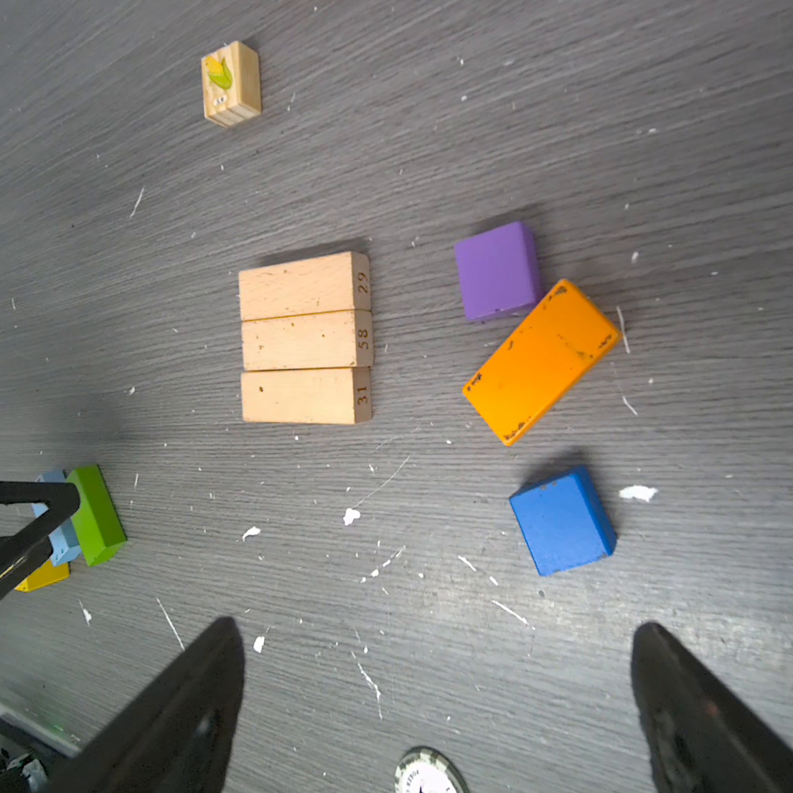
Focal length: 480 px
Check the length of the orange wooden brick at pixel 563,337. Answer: About 5.8cm.
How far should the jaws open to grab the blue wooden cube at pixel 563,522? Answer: Looks like 3.1cm.
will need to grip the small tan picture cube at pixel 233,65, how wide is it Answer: Around 3.2cm, I'd say.
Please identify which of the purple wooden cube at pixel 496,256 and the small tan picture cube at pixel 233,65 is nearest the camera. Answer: The closer one is the purple wooden cube.
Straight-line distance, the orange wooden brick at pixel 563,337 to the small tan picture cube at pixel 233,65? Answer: That's roughly 21.7cm.
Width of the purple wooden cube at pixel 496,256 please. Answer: roughly 3.1cm
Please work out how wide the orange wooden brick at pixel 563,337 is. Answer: About 2.9cm, judging by the image.
